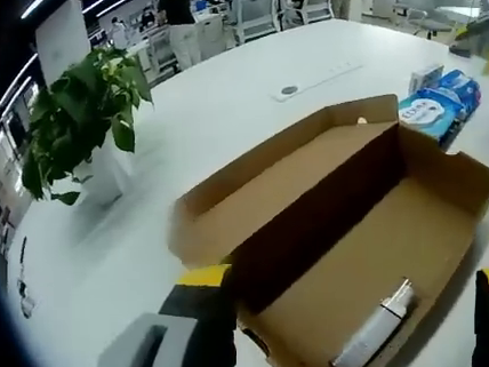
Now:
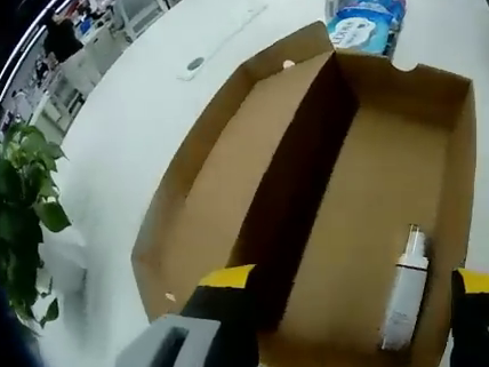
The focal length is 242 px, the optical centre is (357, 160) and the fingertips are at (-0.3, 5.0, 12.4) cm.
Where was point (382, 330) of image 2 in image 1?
[341, 350]
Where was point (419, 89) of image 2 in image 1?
[456, 174]
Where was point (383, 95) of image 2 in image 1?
[426, 170]
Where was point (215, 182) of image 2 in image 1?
[268, 186]
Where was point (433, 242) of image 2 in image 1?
[417, 299]
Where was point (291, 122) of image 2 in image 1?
[340, 166]
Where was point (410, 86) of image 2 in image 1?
[449, 169]
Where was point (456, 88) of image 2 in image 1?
[486, 180]
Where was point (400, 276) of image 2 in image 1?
[378, 314]
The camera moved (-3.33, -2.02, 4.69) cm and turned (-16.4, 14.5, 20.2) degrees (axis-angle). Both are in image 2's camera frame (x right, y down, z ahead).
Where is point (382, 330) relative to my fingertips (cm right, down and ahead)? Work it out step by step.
Match in image 1: (341, 350)
Lens distortion: too large to triangulate
Depth ≈ 17.0 cm
Right of the camera ≈ 2.1 cm
Down from the camera ≈ 14.8 cm
Offset = (right, down, depth) − fingertips = (2.1, 14.8, 17.0) − (-0.3, 5.0, 12.4) = (2.4, 9.8, 4.6) cm
Would closing now pinch that exact spot? no
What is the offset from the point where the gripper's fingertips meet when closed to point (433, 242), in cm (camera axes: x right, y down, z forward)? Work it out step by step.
Match in image 1: (417, 299)
Lens distortion: too large to triangulate
Depth ≈ 22.2 cm
Right of the camera ≈ 7.5 cm
Down from the camera ≈ 8.2 cm
Offset = (right, down, depth) − fingertips = (7.5, 8.2, 22.2) − (-0.3, 5.0, 12.4) = (7.8, 3.2, 9.8) cm
Would closing now pinch that exact spot? no
